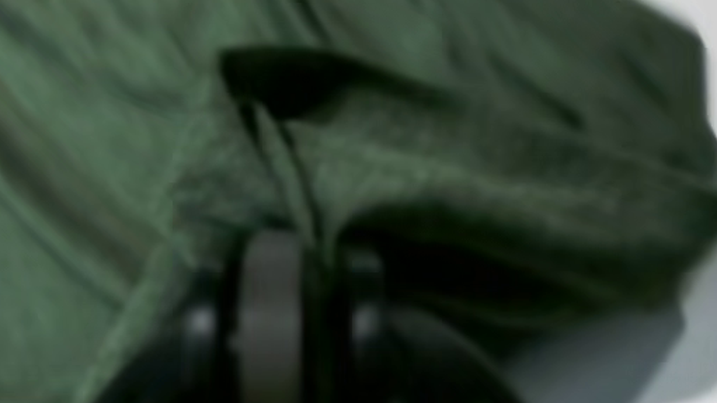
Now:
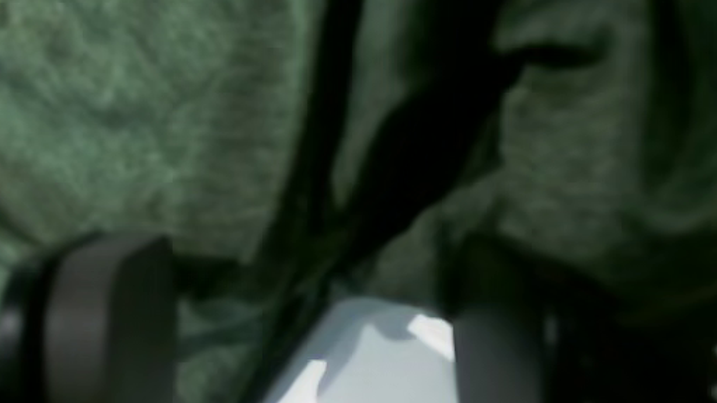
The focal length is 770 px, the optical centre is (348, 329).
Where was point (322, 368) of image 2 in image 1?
hidden
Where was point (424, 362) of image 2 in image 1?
hidden
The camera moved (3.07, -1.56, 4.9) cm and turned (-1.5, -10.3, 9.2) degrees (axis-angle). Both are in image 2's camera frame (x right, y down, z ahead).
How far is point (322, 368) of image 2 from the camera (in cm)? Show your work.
Match in image 1: hidden, so can't triangulate
Depth ≈ 15.5 cm
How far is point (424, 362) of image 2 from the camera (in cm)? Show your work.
Match in image 1: hidden, so can't triangulate
Depth ≈ 14.4 cm
